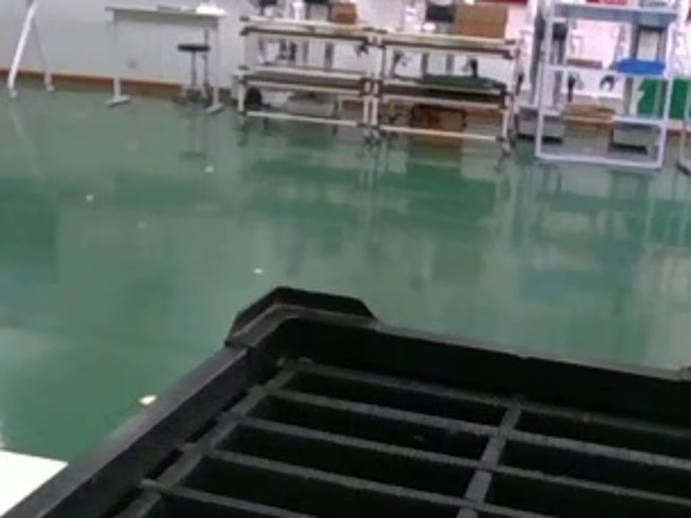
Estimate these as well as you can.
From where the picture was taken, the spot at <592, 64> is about 5.856 metres away.
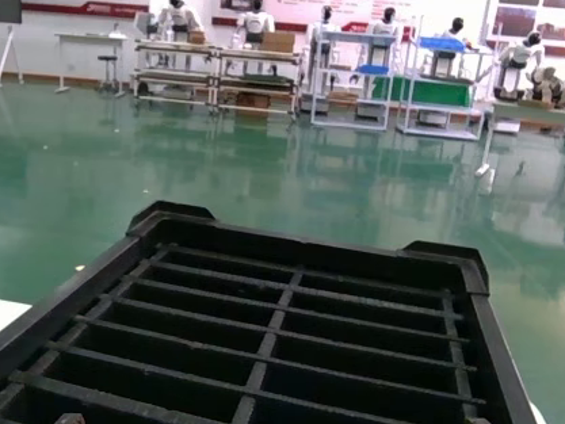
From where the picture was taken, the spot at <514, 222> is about 3.665 metres away.
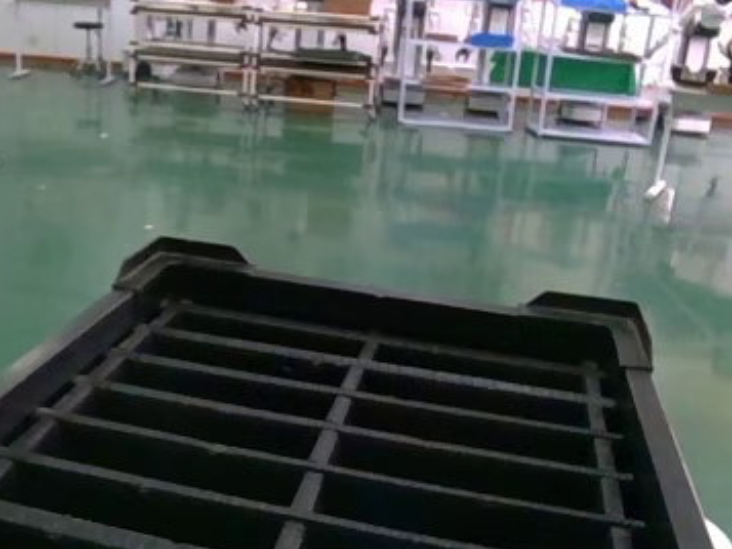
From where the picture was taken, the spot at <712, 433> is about 2.329 metres away.
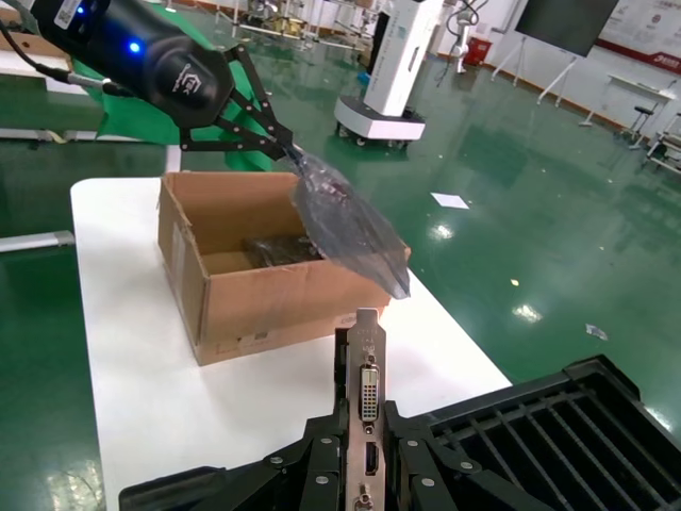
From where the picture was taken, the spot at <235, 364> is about 0.587 metres away.
